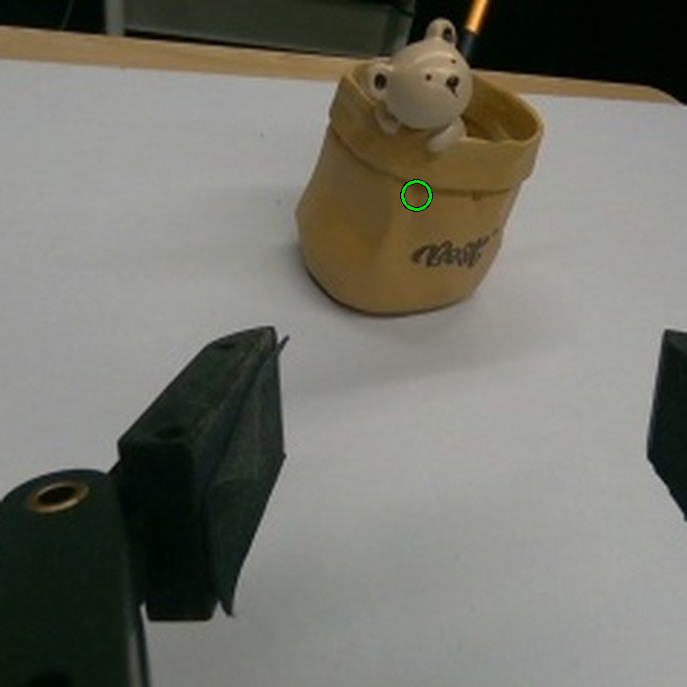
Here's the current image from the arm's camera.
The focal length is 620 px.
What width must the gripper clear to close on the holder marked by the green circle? 74 millimetres
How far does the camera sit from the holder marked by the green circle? 215 millimetres
